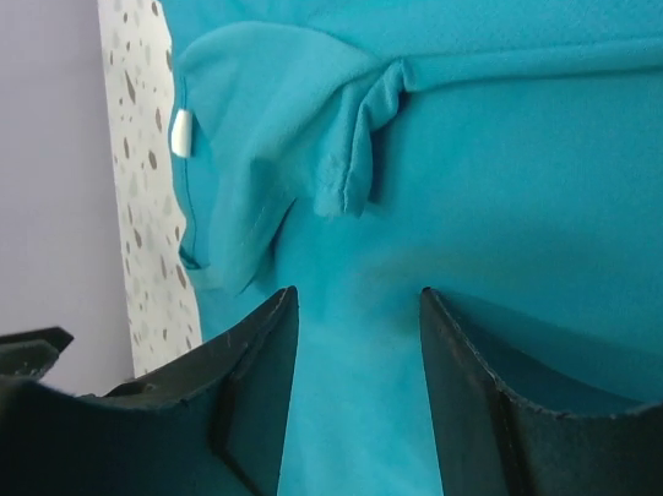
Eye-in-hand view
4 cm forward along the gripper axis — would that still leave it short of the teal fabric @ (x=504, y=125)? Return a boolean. false
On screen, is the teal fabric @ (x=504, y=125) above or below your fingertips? above
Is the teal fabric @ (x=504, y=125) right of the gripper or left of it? right
